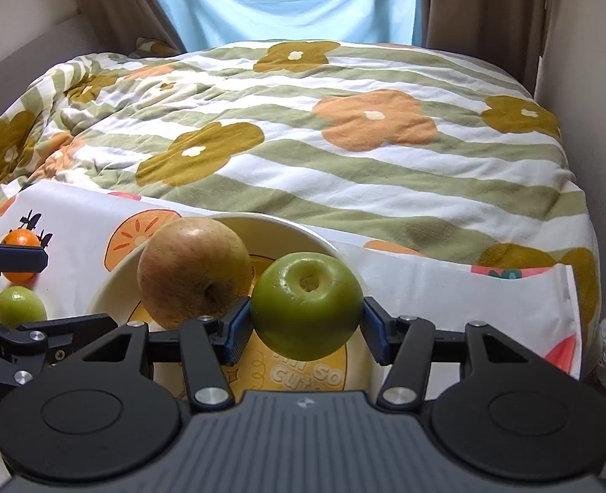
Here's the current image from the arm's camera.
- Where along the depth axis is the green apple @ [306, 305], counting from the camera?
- As far as I can tell, the green apple @ [306, 305] is 11.6 centimetres from the camera.
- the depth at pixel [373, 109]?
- Pixel [373, 109] appears at a camera distance of 68.9 centimetres.
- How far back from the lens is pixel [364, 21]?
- Pixel [364, 21] sits 112.6 centimetres from the camera.
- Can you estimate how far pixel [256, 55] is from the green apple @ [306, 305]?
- distance from the green apple @ [306, 305] to pixel [256, 55] is roughly 112.9 centimetres
